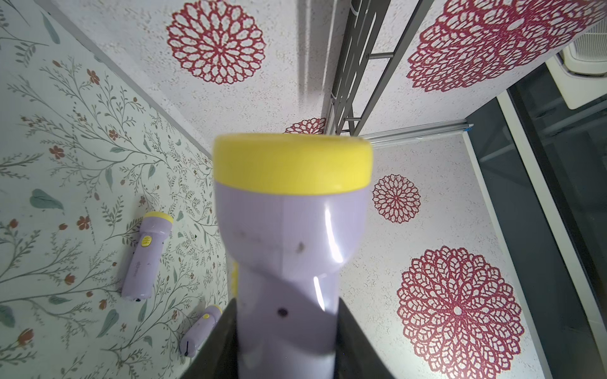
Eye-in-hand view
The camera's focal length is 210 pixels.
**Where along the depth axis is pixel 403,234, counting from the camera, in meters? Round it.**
approx. 0.74 meters

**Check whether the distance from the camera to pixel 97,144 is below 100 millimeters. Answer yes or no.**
no

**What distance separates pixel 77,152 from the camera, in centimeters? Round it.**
approx. 26 centimeters

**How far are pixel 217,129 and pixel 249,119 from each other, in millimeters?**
approx. 97 millimeters

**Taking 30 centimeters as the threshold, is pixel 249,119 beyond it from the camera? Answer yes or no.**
yes

